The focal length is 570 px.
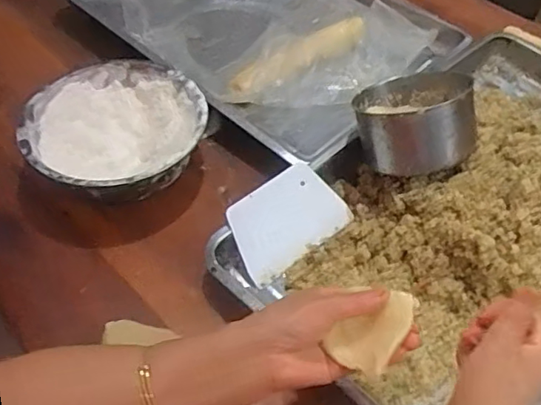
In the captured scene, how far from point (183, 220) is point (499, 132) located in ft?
1.31

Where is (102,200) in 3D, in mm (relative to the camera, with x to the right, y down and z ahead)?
(-206, -2, 698)

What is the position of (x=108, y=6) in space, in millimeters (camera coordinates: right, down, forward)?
(-277, -336, 975)

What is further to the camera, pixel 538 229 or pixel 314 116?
pixel 314 116

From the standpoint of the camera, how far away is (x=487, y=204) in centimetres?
61.8

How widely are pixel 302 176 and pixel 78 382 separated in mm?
356

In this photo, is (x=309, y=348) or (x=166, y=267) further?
(x=166, y=267)

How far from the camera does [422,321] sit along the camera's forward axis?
0.60m

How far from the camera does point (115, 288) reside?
0.63 metres

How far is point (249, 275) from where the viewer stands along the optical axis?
644 mm

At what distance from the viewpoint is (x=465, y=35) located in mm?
882

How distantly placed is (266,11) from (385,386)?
685mm

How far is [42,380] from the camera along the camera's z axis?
16.84 inches

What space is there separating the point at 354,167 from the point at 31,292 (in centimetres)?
41.5

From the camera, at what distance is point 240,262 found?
0.65m

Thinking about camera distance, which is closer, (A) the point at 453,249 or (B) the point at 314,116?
(A) the point at 453,249

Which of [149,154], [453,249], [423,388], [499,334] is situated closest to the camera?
[499,334]

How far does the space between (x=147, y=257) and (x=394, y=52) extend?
1.668ft

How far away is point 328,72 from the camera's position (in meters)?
0.87

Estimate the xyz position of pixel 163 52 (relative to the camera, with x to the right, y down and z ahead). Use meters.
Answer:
(-0.169, -0.238, 0.901)

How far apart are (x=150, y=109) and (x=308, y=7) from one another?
1.166 ft

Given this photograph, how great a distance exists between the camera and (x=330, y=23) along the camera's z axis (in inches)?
36.95

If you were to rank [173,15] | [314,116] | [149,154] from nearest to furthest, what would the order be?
1. [149,154]
2. [314,116]
3. [173,15]
